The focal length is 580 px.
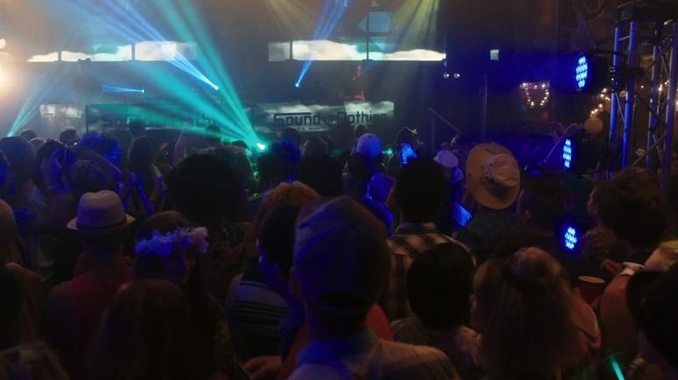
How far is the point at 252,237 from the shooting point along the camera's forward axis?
2.56 metres

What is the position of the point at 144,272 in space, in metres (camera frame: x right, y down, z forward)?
(-0.62, 0.26, 1.84)

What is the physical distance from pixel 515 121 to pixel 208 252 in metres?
12.0

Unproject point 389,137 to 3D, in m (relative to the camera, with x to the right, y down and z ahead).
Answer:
(1.06, -1.11, 12.28)

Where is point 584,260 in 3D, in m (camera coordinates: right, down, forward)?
(1.26, 0.36, 3.02)

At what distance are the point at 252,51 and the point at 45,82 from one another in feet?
17.5

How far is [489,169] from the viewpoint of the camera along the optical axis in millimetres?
3464

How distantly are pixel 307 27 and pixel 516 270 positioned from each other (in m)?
14.7

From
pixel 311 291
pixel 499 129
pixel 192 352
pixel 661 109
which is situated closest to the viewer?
pixel 311 291

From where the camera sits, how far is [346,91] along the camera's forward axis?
14826 mm

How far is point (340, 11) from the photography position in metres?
15.5

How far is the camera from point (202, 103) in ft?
47.3

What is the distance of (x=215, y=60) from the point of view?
1530 centimetres

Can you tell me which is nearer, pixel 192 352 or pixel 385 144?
pixel 192 352

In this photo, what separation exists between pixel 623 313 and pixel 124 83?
48.5 ft

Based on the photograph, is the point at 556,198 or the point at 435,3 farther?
the point at 435,3

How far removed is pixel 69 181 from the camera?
328cm

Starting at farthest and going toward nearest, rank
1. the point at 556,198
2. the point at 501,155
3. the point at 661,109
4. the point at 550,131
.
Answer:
the point at 550,131, the point at 661,109, the point at 501,155, the point at 556,198

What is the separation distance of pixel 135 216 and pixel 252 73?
1221 centimetres

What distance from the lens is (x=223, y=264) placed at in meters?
2.47

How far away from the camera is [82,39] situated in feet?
49.5

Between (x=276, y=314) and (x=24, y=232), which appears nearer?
(x=276, y=314)

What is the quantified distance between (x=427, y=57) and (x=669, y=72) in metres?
10.2
